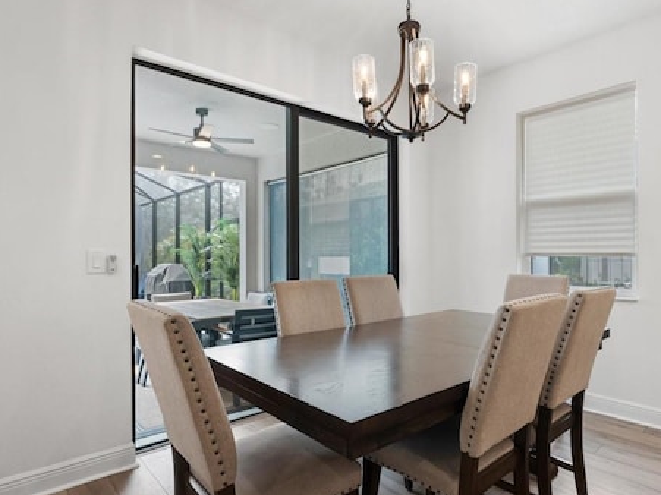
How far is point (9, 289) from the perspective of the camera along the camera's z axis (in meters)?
2.05

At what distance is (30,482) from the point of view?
2054mm

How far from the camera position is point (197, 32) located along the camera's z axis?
8.53ft

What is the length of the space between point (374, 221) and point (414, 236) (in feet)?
1.30

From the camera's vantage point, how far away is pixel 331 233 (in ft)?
11.7

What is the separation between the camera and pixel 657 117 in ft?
8.61

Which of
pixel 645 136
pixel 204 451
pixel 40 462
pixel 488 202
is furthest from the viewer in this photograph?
pixel 488 202

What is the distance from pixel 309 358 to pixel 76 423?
4.58ft

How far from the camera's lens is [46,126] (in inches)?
84.3

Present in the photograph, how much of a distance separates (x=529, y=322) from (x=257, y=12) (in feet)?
8.46

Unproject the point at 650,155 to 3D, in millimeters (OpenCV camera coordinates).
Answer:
(2150, -616, 2659)

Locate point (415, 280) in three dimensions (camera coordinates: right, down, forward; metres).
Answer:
(0.81, 0.31, 3.87)

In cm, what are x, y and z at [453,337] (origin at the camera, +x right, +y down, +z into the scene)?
(59, 43, 195)

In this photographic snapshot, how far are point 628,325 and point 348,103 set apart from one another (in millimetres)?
2623

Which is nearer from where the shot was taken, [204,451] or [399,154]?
[204,451]

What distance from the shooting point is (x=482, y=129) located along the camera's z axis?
11.9 feet

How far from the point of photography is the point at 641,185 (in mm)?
2700

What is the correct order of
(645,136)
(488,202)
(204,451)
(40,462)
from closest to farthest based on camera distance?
1. (204,451)
2. (40,462)
3. (645,136)
4. (488,202)

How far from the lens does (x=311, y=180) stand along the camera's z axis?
3.41 m

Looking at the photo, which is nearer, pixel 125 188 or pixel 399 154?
pixel 125 188

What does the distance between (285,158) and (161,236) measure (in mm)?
1083

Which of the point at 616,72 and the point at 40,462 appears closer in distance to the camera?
the point at 40,462

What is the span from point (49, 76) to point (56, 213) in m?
0.66
